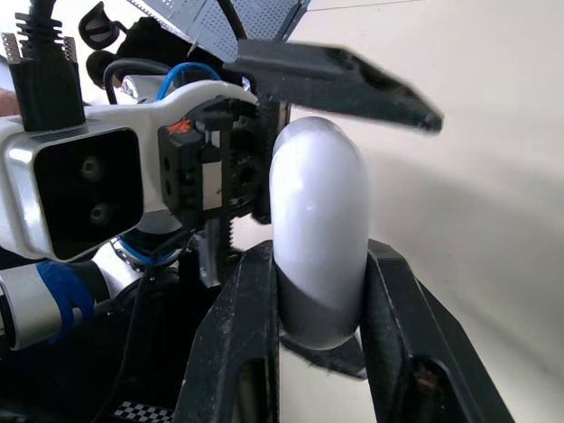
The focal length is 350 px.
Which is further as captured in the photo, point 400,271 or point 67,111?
point 67,111

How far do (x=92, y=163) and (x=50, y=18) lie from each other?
0.045 m

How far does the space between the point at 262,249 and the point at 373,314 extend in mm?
28

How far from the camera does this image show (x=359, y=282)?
7.5cm

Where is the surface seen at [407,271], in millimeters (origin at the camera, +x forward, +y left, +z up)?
(72, -26, -12)

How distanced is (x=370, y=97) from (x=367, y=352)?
5.6 cm

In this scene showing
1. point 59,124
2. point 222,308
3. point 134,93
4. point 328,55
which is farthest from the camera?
point 134,93

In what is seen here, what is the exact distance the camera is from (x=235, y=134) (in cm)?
14.7

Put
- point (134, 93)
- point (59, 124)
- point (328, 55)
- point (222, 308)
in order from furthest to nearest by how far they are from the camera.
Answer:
point (134, 93), point (59, 124), point (328, 55), point (222, 308)

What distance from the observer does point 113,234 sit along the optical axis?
0.131 meters

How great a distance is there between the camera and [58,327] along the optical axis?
0.296 m

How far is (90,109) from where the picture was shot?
0.133 meters

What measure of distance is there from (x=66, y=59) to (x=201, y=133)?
4.7 cm

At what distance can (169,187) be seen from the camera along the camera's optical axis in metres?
0.142

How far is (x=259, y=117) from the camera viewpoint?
144 mm

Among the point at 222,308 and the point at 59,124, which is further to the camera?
the point at 59,124

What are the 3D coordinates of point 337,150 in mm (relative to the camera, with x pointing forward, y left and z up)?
(73, -11, 13)

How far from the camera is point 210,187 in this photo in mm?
133

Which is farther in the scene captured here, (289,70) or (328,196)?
(289,70)

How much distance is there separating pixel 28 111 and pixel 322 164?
3.78 inches

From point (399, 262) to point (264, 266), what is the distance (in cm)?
2.8

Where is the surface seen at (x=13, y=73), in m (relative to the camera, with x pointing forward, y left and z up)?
(0.104, 0.079, 0.040)

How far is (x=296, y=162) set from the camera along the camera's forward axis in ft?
0.236
